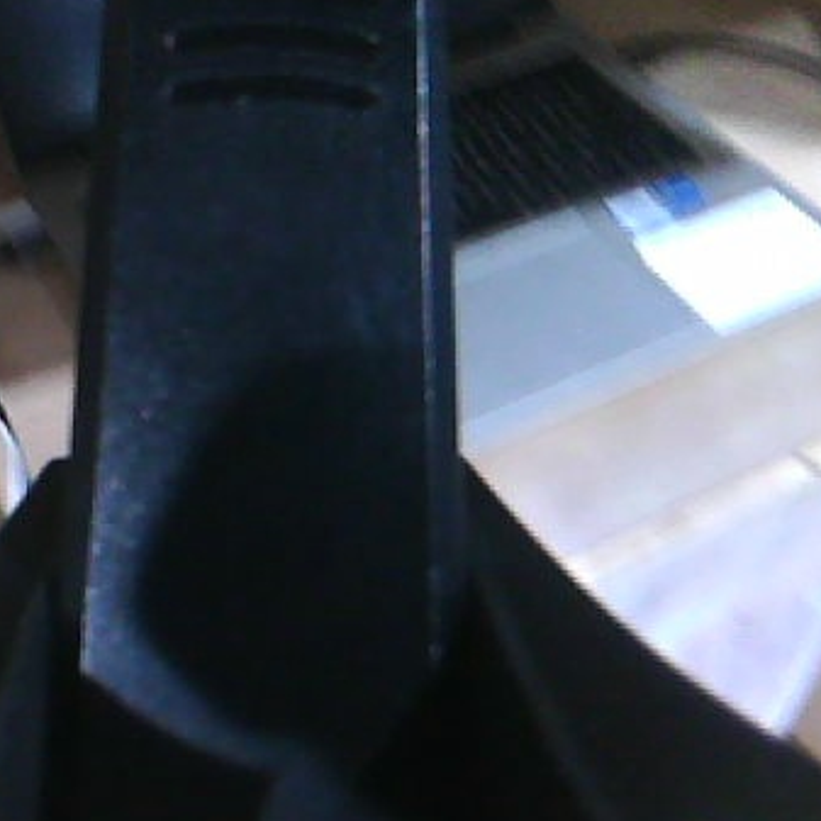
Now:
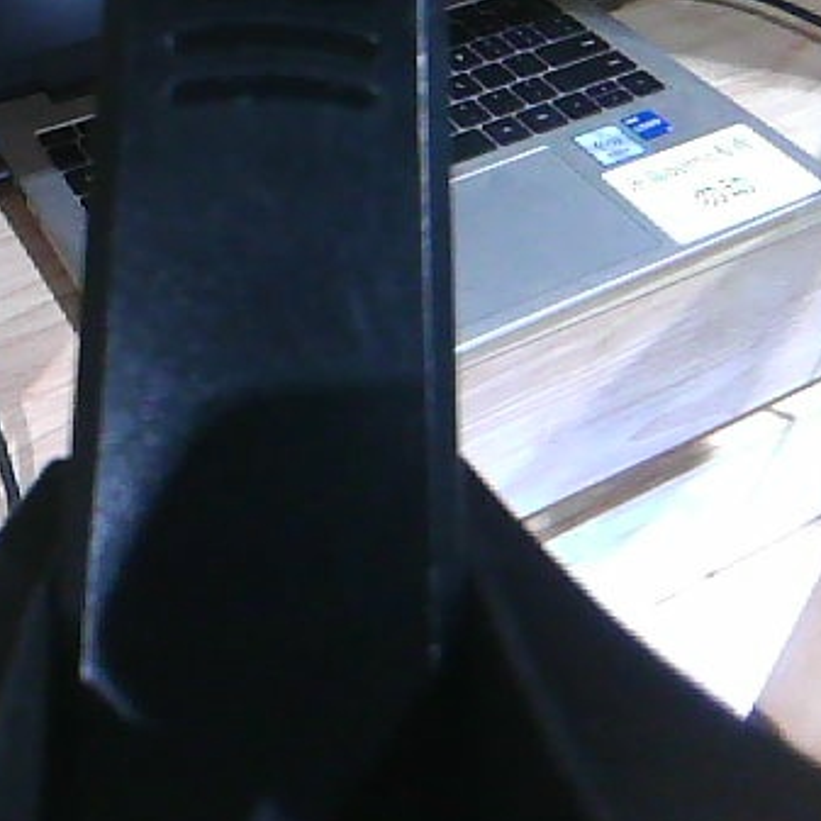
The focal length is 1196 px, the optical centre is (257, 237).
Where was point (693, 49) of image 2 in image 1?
[726, 108]
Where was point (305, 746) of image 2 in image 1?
moved
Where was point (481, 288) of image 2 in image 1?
[510, 368]
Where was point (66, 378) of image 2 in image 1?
hidden
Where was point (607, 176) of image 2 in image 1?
[636, 244]
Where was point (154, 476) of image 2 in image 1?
moved
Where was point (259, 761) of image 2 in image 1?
moved
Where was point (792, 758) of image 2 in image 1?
on the gripper
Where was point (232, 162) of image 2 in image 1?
moved
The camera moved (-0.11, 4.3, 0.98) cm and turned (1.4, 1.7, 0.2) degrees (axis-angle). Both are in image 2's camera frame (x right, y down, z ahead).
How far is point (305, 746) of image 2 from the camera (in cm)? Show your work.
Match in image 1: it moved, so can't triangulate
Depth by eye ≈ 8.9 cm
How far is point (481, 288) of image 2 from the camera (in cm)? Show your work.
Match in image 1: (510, 368)
Lens distortion: small
Corrected for the turn = (510, 368) rotated by (-1.4, -1.7, -0.2) degrees = (474, 396)
Parallax in y = 396 - 288 = 108 px
Pixels from centre = 396 - 237 = 159 px
Depth = (focal length * move down - pixels from centre * move ahead) / parallax = (1196 * 4.3 - 159 * 0.98) / 108 = (5142.8 - 155.82) / 108 = 4986.98 / 108 = 46.2 cm
